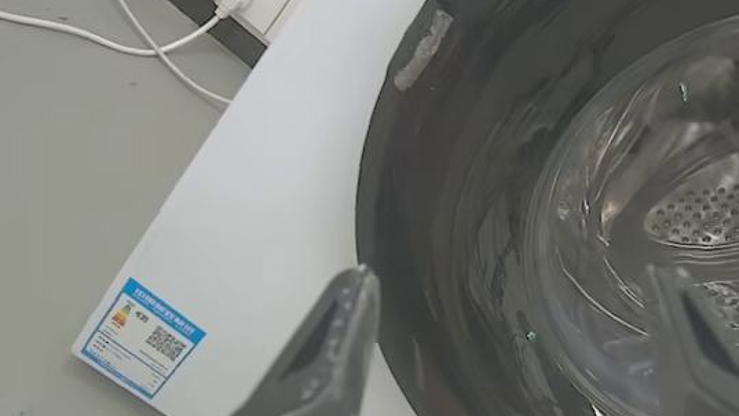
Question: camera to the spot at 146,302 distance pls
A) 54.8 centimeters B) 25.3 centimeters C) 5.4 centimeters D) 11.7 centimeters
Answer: A)

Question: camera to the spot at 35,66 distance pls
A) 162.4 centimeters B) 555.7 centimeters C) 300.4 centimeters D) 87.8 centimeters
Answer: D)

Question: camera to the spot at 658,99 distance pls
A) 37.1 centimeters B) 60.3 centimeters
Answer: A)

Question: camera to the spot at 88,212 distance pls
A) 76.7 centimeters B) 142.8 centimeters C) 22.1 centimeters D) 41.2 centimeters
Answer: A)

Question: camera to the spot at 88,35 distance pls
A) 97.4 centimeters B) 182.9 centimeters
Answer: A)

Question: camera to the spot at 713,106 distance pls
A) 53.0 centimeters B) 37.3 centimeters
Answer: B)

